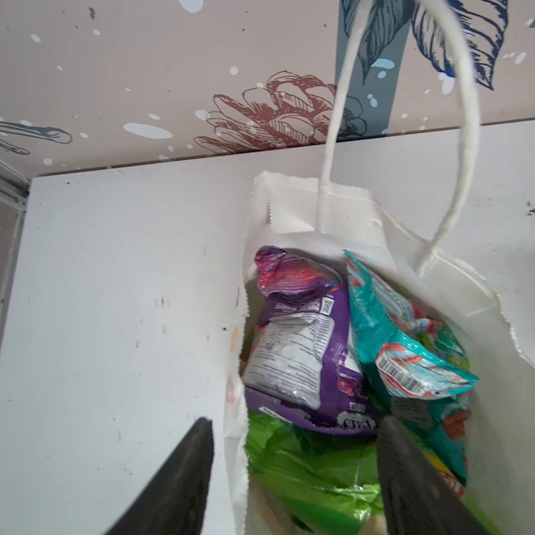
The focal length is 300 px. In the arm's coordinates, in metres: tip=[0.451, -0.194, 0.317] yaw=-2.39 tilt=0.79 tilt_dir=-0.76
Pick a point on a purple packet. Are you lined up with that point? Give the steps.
Purple packet: at (302, 353)
Where the gripper would land if lowered straight down: (299, 401)
Offset right in the image ≈ 0.002 m
Offset up in the image ≈ 0.027 m
Image right, in the arm's axes = (cos(yaw), sin(yaw)) = (cos(-2.39), sin(-2.39)) = (-0.731, -0.683)
Image up, in the arm's axes = (-sin(yaw), cos(yaw)) = (0.683, -0.731)
Move = offset right × image right + offset up × image up = 0.002 × (-0.731, -0.683) + 0.027 × (0.683, -0.731) = (0.017, -0.021) m
New position = tip + move = (0.451, -0.194) + (0.017, -0.021) = (0.468, -0.215) m
Length of the move = √(0.017² + (-0.021)²) = 0.027 m
Lined up (within 0.02 m)? 0.027 ≥ 0.02, so no
